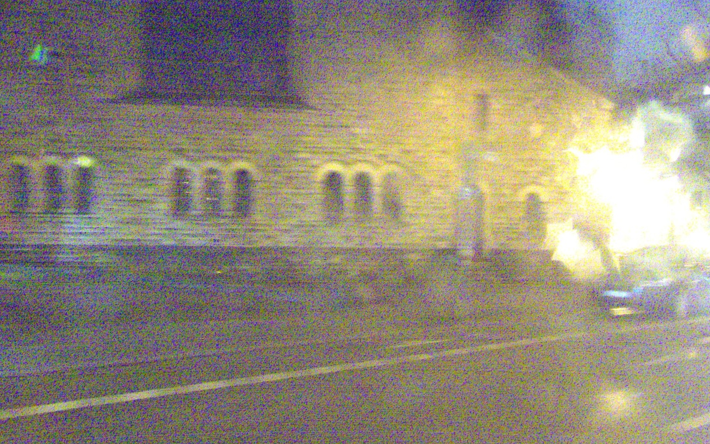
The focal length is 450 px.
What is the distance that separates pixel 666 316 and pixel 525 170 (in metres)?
9.20

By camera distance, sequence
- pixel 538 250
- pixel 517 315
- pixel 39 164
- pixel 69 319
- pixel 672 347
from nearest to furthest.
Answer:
1. pixel 672 347
2. pixel 69 319
3. pixel 517 315
4. pixel 39 164
5. pixel 538 250

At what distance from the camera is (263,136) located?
15.9 metres

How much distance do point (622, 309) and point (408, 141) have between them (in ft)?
29.0

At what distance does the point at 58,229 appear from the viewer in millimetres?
15111

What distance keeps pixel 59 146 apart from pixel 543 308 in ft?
51.8

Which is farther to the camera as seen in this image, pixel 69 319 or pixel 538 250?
pixel 538 250

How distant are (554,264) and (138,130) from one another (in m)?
16.1

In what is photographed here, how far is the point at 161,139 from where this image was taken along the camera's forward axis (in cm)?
1556

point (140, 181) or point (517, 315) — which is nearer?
point (517, 315)

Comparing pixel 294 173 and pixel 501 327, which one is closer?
pixel 501 327

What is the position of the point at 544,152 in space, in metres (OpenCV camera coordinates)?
(7.44, -2.60, 17.83)

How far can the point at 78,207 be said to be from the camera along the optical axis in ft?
50.1

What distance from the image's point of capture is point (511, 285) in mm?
15117

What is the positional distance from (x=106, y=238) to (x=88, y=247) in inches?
25.1

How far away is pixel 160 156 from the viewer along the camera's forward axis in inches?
612

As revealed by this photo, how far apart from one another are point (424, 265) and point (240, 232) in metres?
6.43

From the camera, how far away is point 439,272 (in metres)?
15.8

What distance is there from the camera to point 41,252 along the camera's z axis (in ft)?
49.1

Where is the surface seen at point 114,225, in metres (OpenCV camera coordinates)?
(-8.24, 0.11, 15.30)

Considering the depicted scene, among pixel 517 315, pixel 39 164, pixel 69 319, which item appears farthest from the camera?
pixel 39 164

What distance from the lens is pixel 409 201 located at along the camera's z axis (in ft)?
53.2

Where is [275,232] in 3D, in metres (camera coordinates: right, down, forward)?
(-2.79, 0.36, 15.70)
